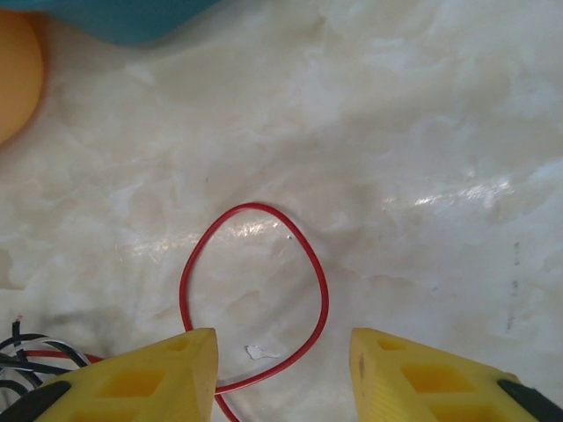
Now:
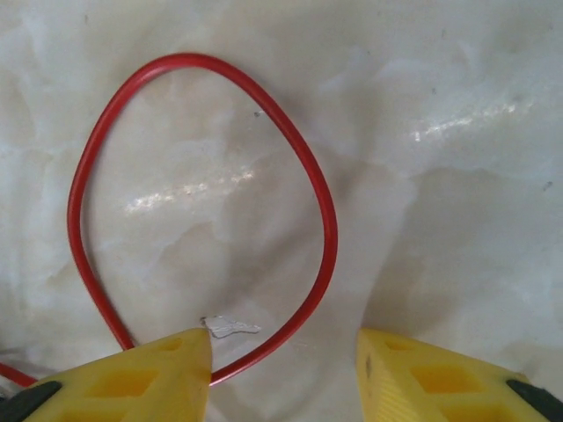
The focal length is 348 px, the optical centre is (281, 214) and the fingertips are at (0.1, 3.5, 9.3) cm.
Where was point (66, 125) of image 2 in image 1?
[185, 230]
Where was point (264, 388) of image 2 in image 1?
[277, 393]
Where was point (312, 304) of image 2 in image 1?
[313, 339]
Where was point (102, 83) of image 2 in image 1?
[210, 211]
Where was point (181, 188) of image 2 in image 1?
[244, 271]
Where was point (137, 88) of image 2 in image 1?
[229, 217]
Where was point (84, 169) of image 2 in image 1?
[195, 254]
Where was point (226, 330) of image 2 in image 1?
[259, 355]
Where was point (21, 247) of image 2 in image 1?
[142, 294]
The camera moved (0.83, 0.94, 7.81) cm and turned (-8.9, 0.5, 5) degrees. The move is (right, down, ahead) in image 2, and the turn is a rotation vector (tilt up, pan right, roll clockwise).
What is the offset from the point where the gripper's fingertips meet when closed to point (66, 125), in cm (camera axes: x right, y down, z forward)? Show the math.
Match in image 1: (185, 230)
Lens distortion: small
Without the rotation = (185, 230) rotated by (8.9, -0.5, -5) degrees = (181, 184)
Shift in x = 181 - 66 = 115 px
Pixels from centre = 181 - 281 = -100 px
Depth = (focal length * move right - pixels from centre * move ahead) / shift = (348 * 0.83 - (-100) * 7.81) / 115 = (288.84 - (-781)) / 115 = 1069.84 / 115 = 9.3 cm
Right of the camera = (x - centre x) * depth / focal length = (66 - 281) * 9.3 / 348 = -5.7 cm
Down from the camera = (y - centre y) * depth / focal length = (125 - 214) * 9.3 / 348 = -2.4 cm
From the fingertips = (right, down, depth) - fingertips = (-5.7, -2.4, 9.3) - (0.1, 3.5, 9.3) = (-5.8, -5.9, 0.0) cm
Between the fingers? no
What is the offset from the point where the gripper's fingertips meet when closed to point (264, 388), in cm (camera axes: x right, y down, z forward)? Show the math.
Match in image 1: (277, 393)
Lens distortion: small
Without the rotation = (277, 393) rotated by (8.9, -0.5, -5) degrees = (287, 329)
Shift in y = 329 - 388 = -59 px
Pixels from centre = 329 - 214 = 115 px
Depth = (focal length * move down - pixels from centre * move ahead) / shift = (348 * 0.94 - 115 * 7.81) / (-59) = (327.12 - 898.15) / (-59) = -571.03 / (-59) = 9.7 cm
Right of the camera = (x - centre x) * depth / focal length = (264 - 281) * 9.7 / 348 = -0.5 cm
Down from the camera = (y - centre y) * depth / focal length = (388 - 214) * 9.7 / 348 = 4.8 cm
From the fingertips = (right, down, depth) - fingertips = (-0.5, 4.8, 9.7) - (0.1, 3.5, 9.3) = (-0.6, 1.3, 0.4) cm
Between the fingers? maybe
